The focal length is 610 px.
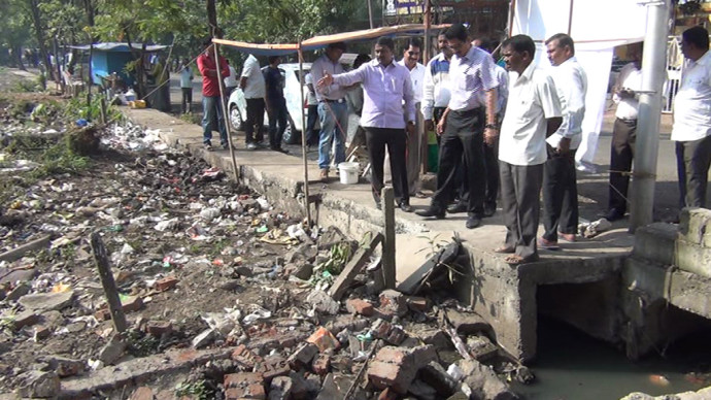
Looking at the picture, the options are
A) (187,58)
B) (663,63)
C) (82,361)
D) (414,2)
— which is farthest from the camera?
(187,58)

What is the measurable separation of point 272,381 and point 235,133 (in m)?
8.27

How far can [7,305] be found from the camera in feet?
16.9

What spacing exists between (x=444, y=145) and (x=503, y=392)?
7.49 feet

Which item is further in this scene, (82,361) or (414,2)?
(414,2)

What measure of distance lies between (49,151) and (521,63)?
797 centimetres

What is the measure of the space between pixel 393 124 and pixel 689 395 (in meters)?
3.41

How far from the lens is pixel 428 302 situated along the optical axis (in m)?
5.01

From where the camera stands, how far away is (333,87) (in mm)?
6070

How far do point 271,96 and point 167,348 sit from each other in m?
5.55

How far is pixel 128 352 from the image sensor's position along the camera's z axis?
422 cm

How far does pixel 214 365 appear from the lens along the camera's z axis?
13.2 ft

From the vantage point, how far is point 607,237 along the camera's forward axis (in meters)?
5.15

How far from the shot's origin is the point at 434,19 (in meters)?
12.3

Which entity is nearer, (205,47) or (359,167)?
(359,167)

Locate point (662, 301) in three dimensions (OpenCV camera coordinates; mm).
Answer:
(2273, 753, 4551)

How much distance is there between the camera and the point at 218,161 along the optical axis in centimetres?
898

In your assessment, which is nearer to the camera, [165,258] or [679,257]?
[679,257]

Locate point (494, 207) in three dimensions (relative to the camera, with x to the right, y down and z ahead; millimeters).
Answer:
(1310, 73, 5801)

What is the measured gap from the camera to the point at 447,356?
15.1 feet

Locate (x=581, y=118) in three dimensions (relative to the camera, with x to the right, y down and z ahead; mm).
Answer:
(1645, -596, 4465)

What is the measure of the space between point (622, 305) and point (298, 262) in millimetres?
2813

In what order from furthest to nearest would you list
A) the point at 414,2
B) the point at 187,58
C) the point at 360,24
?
the point at 187,58 > the point at 360,24 > the point at 414,2
